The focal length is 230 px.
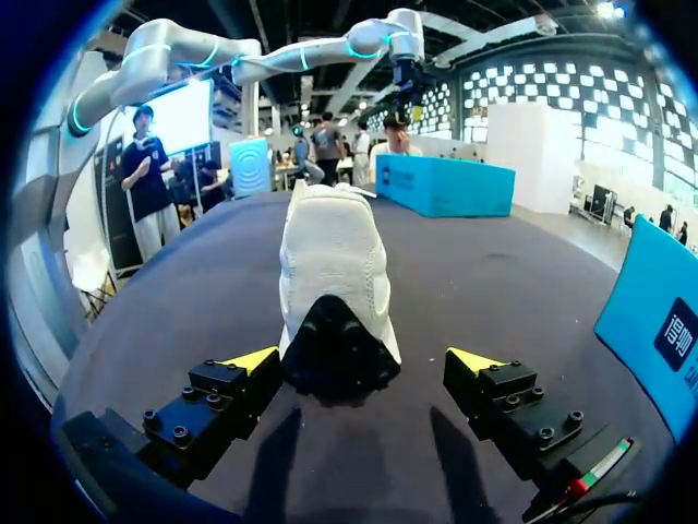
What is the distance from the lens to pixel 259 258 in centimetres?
32.4

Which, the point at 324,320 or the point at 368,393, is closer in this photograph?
the point at 324,320

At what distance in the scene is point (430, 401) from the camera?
5.12 inches

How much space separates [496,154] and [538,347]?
593.9 centimetres

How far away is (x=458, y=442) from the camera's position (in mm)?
100

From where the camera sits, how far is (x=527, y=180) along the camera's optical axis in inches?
150.70

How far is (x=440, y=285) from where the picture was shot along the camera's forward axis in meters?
0.26

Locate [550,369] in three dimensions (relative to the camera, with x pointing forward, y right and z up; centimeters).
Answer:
(13.2, 15.7, -8.6)

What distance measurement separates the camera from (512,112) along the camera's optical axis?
11.304 feet

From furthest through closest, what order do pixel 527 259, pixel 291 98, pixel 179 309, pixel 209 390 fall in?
pixel 291 98, pixel 527 259, pixel 179 309, pixel 209 390

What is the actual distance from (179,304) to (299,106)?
808.7 cm

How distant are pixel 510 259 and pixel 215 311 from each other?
1.366ft

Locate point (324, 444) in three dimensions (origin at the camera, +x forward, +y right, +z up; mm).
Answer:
(104, -23, -103)

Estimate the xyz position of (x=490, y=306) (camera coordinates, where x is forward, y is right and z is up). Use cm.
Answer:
(21.7, 13.5, -4.1)

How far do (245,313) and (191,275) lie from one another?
0.534 feet

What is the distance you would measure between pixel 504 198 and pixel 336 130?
3.30 m

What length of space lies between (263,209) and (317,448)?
0.66 metres

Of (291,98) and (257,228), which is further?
(291,98)

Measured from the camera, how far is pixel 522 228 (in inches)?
18.46

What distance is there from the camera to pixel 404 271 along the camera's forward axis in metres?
0.29

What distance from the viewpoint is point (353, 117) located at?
6.55 m

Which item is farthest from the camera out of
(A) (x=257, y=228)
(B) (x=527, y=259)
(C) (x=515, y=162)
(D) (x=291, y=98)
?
(D) (x=291, y=98)

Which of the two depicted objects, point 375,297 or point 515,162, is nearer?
point 375,297
